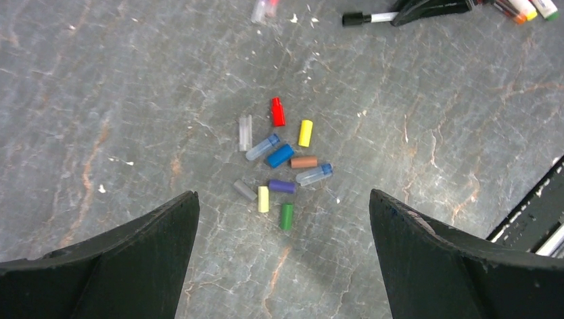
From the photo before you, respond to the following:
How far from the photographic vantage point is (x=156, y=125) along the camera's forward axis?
359 mm

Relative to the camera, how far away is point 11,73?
367 millimetres

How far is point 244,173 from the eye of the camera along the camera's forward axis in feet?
1.160

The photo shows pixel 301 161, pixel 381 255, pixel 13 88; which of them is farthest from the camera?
pixel 13 88

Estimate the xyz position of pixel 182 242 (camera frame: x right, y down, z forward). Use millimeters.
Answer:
(-43, 36, 126)

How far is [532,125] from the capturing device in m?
0.343

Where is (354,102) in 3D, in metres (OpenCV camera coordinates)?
(0.087, -0.069, 0.351)

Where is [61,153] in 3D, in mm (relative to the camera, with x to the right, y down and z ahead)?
(-273, -8, 362)

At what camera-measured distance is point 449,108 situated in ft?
1.139

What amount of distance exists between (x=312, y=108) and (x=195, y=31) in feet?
0.570

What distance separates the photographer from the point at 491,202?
1.124ft

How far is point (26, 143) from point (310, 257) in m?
0.378

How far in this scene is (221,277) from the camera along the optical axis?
1.153 feet

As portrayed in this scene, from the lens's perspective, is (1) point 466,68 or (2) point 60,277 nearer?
(2) point 60,277

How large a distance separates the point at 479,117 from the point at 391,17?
160 mm

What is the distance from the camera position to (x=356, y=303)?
0.345 metres

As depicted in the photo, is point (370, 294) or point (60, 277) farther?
point (370, 294)

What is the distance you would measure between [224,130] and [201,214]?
0.345 ft

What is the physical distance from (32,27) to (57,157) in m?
0.166

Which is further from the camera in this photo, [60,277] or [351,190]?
[351,190]

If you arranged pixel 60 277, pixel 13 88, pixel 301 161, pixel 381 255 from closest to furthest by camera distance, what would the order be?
pixel 60 277 → pixel 381 255 → pixel 301 161 → pixel 13 88

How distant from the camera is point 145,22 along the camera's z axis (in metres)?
0.363

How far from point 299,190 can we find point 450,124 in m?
0.198
